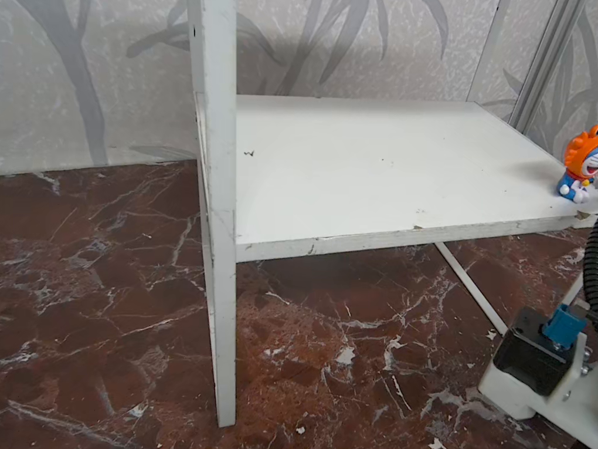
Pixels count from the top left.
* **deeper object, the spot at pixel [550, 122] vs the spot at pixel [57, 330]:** the spot at pixel [550, 122]
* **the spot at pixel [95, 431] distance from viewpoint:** 288 mm
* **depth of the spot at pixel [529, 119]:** 825 mm
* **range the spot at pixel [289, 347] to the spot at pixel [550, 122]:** 746 mm
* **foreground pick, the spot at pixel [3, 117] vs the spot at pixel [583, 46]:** the spot at pixel [3, 117]
